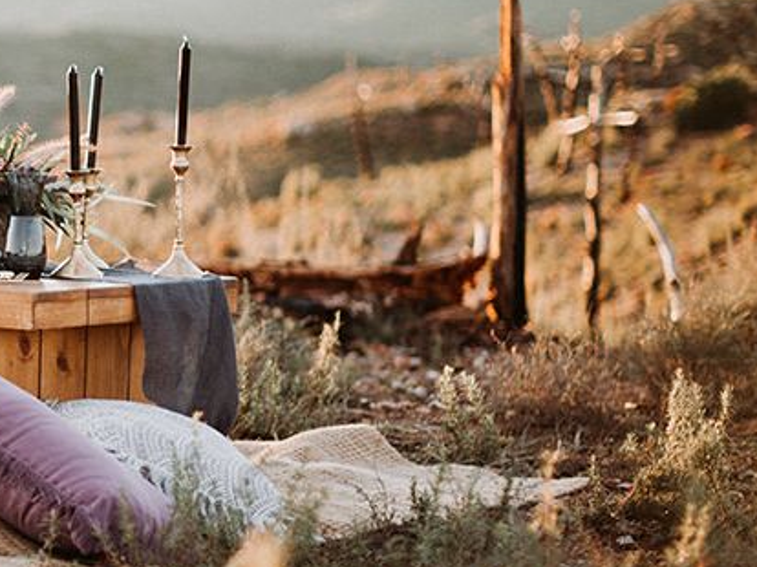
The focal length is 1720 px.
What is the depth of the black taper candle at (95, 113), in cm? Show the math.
Edge pixels: (97, 66), (91, 172)
Real size ≈ 37.9 cm
Size in pixels = √((97 - 91)² + (172 - 66)²) = 106 px
Depth = focal length × real size / size in pixels = 1720 × 37.9 / 106 = 615.0 cm
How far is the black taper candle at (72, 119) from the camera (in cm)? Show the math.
Edge pixels: (72, 66), (76, 172)
Real size ≈ 36.5 cm
Size in pixels = √((76 - 72)² + (172 - 66)²) = 106 px
Depth = focal length × real size / size in pixels = 1720 × 36.5 / 106 = 592.3 cm
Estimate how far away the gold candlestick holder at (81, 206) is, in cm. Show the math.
Edge pixels: (81, 170), (81, 281)
Real size ≈ 38.3 cm
Size in pixels = 281 - 170 = 111 px
Depth = focal length × real size / size in pixels = 1720 × 38.3 / 111 = 593.5 cm
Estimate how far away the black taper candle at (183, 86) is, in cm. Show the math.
Edge pixels: (185, 38), (181, 147)
Real size ≈ 38.0 cm
Size in pixels = √((185 - 181)² + (147 - 38)²) = 109 px
Depth = focal length × real size / size in pixels = 1720 × 38.0 / 109 = 599.6 cm
